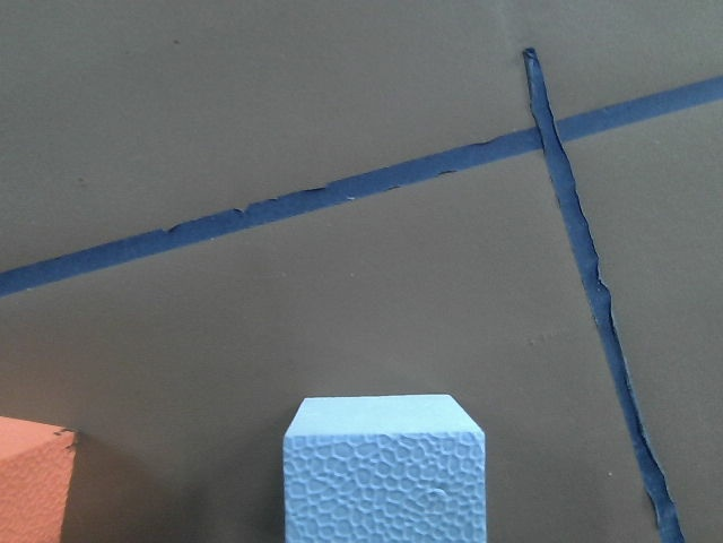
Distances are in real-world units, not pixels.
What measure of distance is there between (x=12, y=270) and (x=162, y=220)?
6.4cm

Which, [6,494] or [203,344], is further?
[203,344]

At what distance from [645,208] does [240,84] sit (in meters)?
0.178

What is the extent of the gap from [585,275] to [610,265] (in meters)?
0.011

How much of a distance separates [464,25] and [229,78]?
0.335 feet

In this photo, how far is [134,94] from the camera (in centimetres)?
22.0

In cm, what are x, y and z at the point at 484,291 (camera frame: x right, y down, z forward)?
(5.0, 0.7, 21.6)

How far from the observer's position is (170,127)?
0.719 ft

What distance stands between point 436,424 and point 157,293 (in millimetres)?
125

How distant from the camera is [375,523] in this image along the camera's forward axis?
0.149m

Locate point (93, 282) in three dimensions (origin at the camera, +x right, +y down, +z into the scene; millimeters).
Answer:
(-110, 3, 215)

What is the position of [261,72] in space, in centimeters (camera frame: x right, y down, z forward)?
(-4.2, -8.5, 22.1)

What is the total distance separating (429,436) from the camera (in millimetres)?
151

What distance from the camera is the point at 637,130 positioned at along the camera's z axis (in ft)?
0.727

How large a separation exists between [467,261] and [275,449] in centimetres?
10.9

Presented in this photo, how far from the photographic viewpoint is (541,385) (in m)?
0.214

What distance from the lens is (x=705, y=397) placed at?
21.4cm

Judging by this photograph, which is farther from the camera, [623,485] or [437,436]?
[623,485]

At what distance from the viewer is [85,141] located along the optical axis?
0.716 ft

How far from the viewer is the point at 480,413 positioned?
213mm

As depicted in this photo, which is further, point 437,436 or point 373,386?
point 373,386
